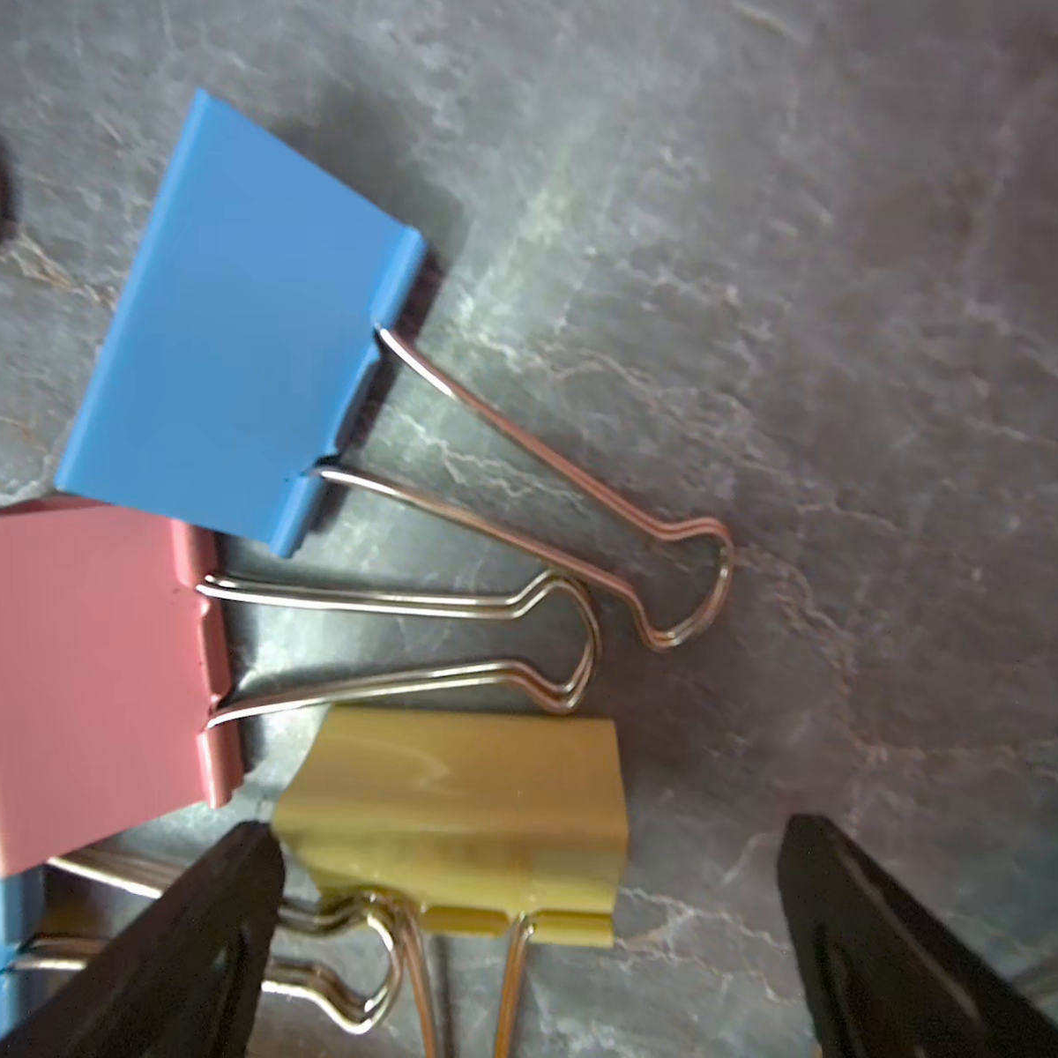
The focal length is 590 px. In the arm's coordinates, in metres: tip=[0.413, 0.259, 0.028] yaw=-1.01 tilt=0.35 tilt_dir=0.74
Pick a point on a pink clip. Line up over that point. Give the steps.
Pink clip: at (78, 679)
Spot straight below the gripper: (525, 861)
Gap right in the picture ≈ -0.071 m
Gap up in the picture ≈ 0.027 m
Picture right, in the arm's axes = (cos(yaw), sin(yaw)) = (cos(-1.01), sin(-1.01)) = (0.532, -0.847)
Picture up, in the arm's axes = (-sin(yaw), cos(yaw)) = (0.847, 0.532)
Move = gap right * picture right + gap up * picture up = -0.071 * (0.532, -0.847) + 0.027 * (0.847, 0.532) = (-0.015, 0.075) m
Goal = tip + move = (0.413, 0.259) + (-0.015, 0.075) = (0.398, 0.334) m
Distance to move = sqrt((-0.015)^2 + 0.075^2) = 0.076 m
Lined up before the move (within 0.02 m)? 0.076 >= 0.02, so no
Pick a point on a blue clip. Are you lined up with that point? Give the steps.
Blue clip: at (237, 331)
Spot straight below the gripper: (525, 861)
Gap right in the picture ≈ -0.041 m
Gap up in the picture ≈ 0.075 m
Picture right, in the arm's axes = (cos(yaw), sin(yaw)) = (cos(-1.01), sin(-1.01)) = (0.532, -0.847)
Picture up, in the arm's axes = (-sin(yaw), cos(yaw)) = (0.847, 0.532)
Move = gap right * picture right + gap up * picture up = -0.041 * (0.532, -0.847) + 0.075 * (0.847, 0.532) = (0.042, 0.075) m
Goal = tip + move = (0.413, 0.259) + (0.042, 0.075) = (0.455, 0.334) m
Distance to move = sqrt(0.042^2 + 0.075^2) = 0.086 m
Lined up (within 0.02 m)? 0.086 >= 0.02, so no
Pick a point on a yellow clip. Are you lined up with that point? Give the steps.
Yellow clip: at (456, 807)
Spot straight below the gripper: (525, 861)
Gap right in the picture ≈ -0.010 m
Gap up in the picture ≈ 0.012 m
Picture right, in the arm's axes = (cos(yaw), sin(yaw)) = (cos(-1.01), sin(-1.01)) = (0.532, -0.847)
Picture up, in the arm's axes = (-sin(yaw), cos(yaw)) = (0.847, 0.532)
Move = gap right * picture right + gap up * picture up = -0.010 * (0.532, -0.847) + 0.012 * (0.847, 0.532) = (0.005, 0.015) m
Goal = tip + move = (0.413, 0.259) + (0.005, 0.015) = (0.418, 0.274) m
Distance to move = sqrt(0.005^2 + 0.015^2) = 0.016 m
Lined up (within 0.02 m)? 0.016 < 0.02, so yes
